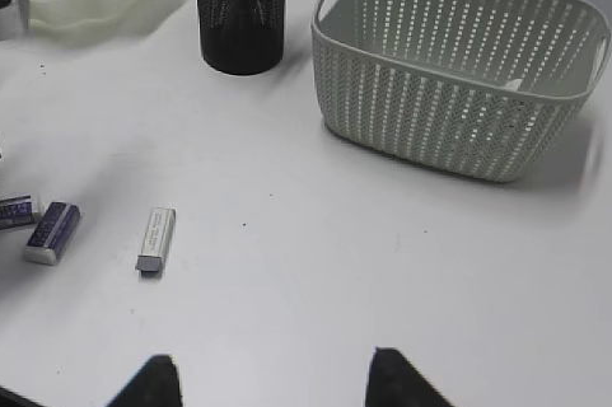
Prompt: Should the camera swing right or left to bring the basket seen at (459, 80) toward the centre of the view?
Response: right

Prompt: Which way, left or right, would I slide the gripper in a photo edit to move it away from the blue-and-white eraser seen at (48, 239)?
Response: right

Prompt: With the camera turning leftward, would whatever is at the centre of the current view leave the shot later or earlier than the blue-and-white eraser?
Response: earlier

